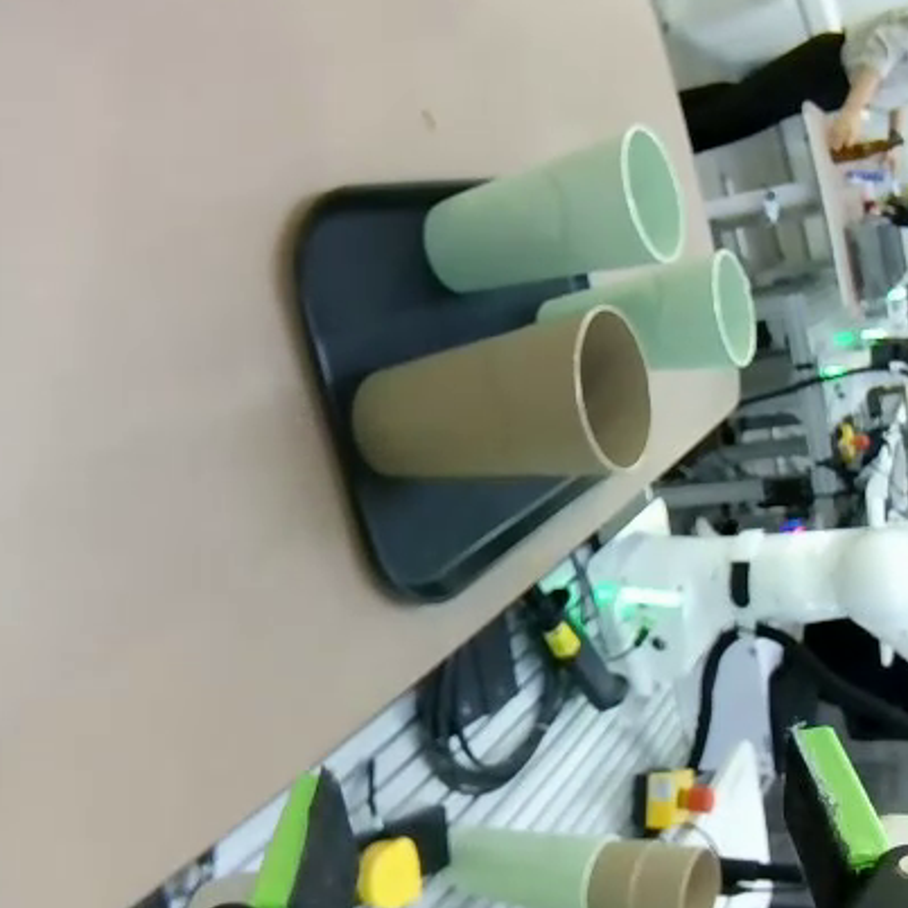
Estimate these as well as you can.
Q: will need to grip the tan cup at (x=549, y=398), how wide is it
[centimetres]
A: approximately 7.1 cm
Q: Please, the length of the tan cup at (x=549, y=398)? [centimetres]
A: approximately 16.8 cm
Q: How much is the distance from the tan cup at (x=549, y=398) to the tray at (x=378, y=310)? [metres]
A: approximately 0.167 m
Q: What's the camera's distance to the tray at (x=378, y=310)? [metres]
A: approximately 0.503 m
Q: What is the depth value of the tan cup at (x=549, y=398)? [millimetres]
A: approximately 389 mm
